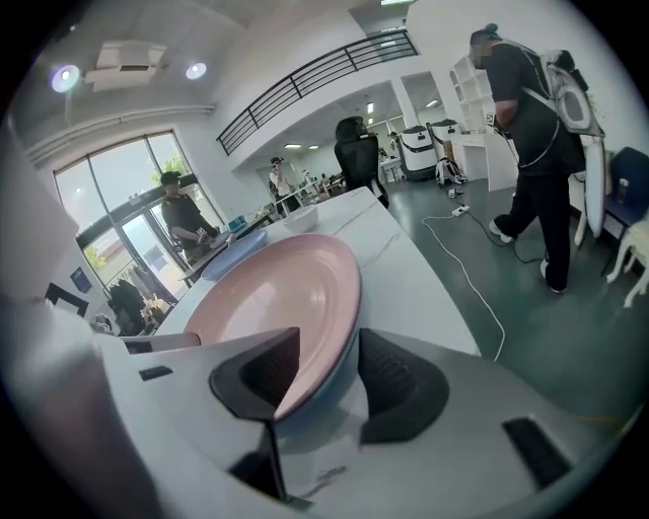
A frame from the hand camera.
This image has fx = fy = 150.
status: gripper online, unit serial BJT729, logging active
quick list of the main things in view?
plates, gripper, white table, people, office chair, power strip, windows, railing

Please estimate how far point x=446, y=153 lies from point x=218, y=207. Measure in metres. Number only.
5.71

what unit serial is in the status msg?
BJT729

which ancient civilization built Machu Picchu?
the Inca

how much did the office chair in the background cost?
Can't tell the chair's price from a photo.

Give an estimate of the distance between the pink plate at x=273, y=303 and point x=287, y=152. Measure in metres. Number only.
7.40

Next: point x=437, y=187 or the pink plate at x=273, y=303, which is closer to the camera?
pink plate at x=273, y=303

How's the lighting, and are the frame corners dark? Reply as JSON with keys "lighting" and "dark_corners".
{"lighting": "bright", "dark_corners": true}

